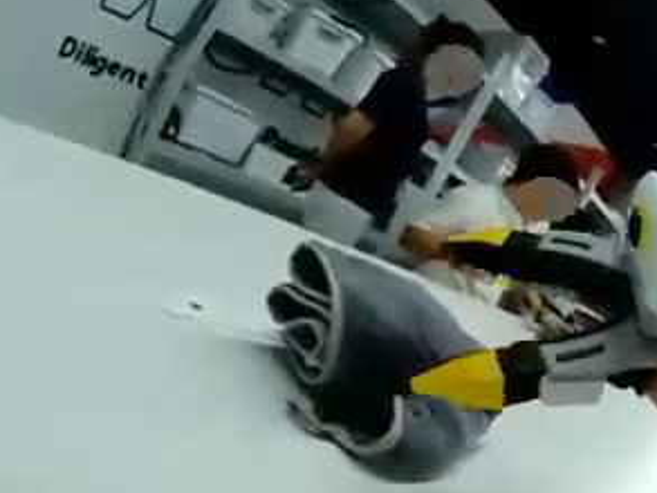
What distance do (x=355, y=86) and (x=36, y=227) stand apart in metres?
2.016

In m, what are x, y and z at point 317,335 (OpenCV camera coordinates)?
(-0.008, 0.057, 0.307)

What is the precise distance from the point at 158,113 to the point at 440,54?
1.132 metres

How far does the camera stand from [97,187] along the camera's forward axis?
0.574 m

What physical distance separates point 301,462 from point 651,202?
225mm

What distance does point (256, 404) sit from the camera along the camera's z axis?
27.2 cm

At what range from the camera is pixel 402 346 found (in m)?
0.283

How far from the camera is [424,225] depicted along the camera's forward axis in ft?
5.373

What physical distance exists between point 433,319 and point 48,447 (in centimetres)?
24.9

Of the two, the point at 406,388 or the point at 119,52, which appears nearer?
the point at 406,388

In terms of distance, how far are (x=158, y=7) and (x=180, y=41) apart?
0.235 meters

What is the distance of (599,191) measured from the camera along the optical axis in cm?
450.1

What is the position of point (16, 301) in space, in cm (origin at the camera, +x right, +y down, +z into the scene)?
(-19.2, 2.3, 24.3)

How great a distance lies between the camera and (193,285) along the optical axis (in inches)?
16.42

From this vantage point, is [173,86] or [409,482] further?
[173,86]

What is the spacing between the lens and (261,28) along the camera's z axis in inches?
79.94

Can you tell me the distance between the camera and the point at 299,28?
196.8 cm

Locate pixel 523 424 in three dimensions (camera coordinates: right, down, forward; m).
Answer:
(0.209, 0.192, 0.457)

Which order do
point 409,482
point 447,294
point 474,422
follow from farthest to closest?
point 447,294
point 474,422
point 409,482

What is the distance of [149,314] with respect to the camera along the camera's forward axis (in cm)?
31.8

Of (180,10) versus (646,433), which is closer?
(646,433)

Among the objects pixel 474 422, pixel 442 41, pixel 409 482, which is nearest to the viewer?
pixel 409 482

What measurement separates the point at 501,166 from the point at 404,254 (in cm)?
155.4
